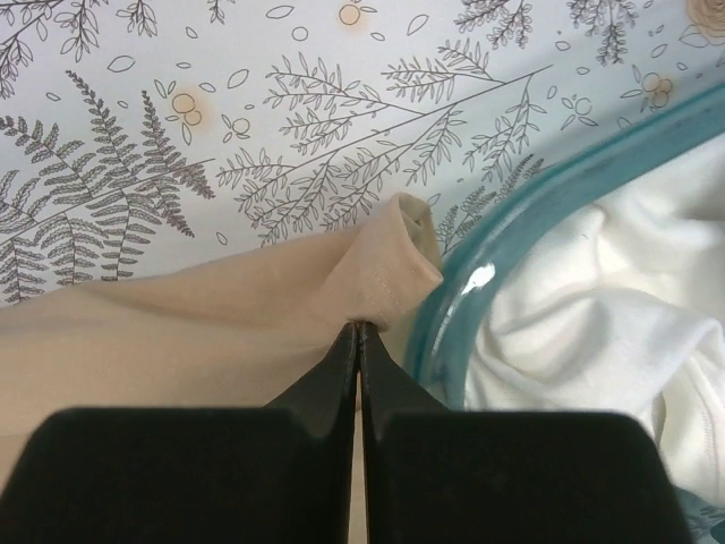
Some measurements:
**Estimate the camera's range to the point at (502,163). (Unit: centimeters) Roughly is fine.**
approximately 21 centimeters

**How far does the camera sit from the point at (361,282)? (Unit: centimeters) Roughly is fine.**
approximately 15 centimeters

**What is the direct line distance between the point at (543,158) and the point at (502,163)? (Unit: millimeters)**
approximately 21 millimeters

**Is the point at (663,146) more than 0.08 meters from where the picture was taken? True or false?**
true

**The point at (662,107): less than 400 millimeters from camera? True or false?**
true

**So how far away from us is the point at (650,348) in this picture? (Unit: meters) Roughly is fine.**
approximately 0.16 meters

